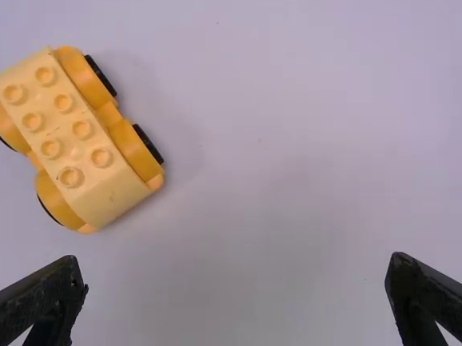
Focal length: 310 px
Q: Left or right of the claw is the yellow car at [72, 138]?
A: left
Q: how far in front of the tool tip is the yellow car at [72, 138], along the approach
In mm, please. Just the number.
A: 62
